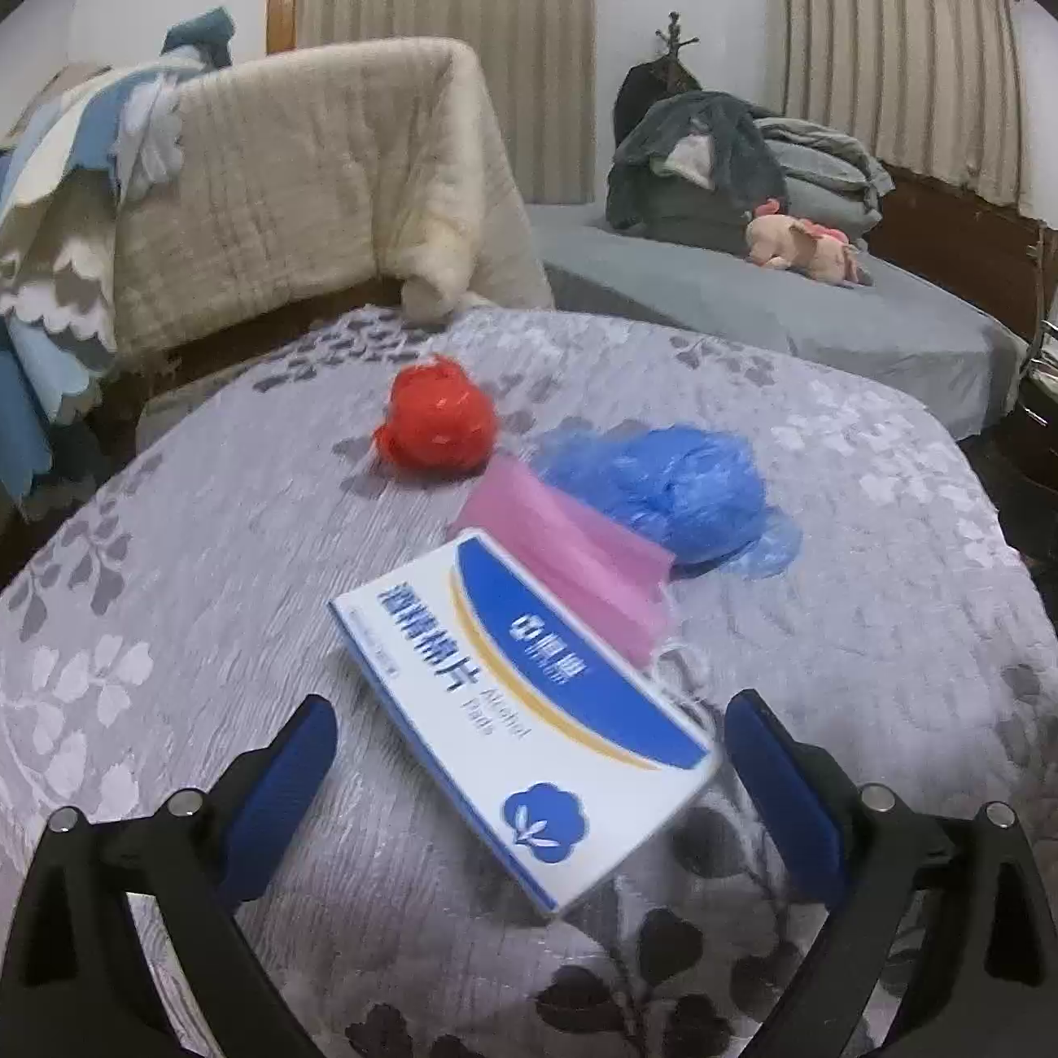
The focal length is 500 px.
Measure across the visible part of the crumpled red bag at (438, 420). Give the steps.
True span ≈ 5.3 cm
Edge pixels: (388, 402), (496, 442)
Span in pixels = √((496 - 388)² + (442 - 402)²) = 115 px
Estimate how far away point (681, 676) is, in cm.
15.2
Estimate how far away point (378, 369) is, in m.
0.323
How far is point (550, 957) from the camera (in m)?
0.092
